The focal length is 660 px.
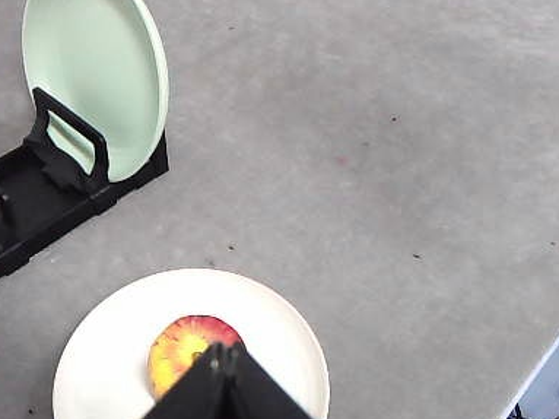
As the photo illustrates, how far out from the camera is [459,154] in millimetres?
699

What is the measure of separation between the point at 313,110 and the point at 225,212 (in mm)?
176

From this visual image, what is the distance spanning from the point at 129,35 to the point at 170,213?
0.543 ft

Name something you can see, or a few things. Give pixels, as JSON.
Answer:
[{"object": "apple", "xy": [187, 349]}]

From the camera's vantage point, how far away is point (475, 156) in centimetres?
69.9

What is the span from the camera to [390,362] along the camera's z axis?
0.534 m

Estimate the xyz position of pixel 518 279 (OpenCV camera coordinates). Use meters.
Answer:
(0.207, 0.062, 0.597)

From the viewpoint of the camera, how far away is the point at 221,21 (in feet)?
2.760

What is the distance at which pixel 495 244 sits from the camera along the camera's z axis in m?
0.622

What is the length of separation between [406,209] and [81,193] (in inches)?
12.22

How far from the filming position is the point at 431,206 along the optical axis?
648mm

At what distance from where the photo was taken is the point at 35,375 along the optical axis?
50.5 centimetres

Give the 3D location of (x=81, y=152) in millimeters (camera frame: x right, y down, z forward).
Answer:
(-193, -56, 635)

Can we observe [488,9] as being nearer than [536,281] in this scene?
No

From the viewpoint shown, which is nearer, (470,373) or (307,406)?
(307,406)

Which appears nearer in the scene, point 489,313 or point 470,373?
point 470,373

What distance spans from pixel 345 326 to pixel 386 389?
0.062m

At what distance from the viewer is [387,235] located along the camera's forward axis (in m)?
0.621
